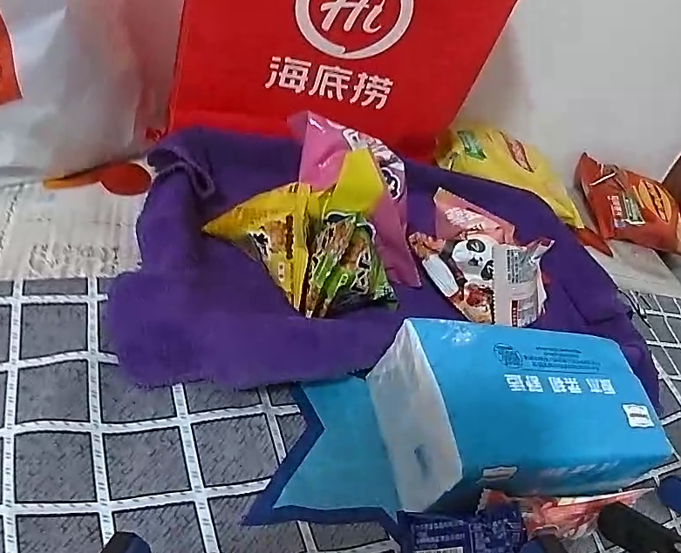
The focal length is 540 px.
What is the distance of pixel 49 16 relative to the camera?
0.26 meters

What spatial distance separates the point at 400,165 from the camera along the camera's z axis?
0.33 m

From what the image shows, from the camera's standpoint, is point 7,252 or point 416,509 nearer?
point 416,509

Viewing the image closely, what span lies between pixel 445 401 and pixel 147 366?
14.1cm

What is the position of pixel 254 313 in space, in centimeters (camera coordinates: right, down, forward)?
(-4.1, 1.7, 25.3)

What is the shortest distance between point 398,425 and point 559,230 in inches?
11.76

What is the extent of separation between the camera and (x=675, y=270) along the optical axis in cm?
71.9

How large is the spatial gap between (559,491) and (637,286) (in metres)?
0.36

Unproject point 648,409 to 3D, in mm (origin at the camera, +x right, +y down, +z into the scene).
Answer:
(180, 69, 268)

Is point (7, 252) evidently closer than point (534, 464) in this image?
No

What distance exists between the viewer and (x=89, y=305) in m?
0.26

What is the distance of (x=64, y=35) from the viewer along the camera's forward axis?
0.910ft

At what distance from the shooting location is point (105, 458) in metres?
0.21

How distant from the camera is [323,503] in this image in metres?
0.23

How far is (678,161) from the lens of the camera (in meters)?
0.68

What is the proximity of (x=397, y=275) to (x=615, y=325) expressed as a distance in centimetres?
17.9

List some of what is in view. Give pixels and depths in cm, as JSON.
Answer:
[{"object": "blue tissue pack", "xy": [520, 411], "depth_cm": 22.9}, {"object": "purple cloth", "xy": [206, 315], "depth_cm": 24.1}, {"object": "yellow snack bag", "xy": [507, 167], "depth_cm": 51.0}, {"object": "dark blue packet", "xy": [463, 546], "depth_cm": 19.7}]

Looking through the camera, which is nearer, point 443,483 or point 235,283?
point 443,483
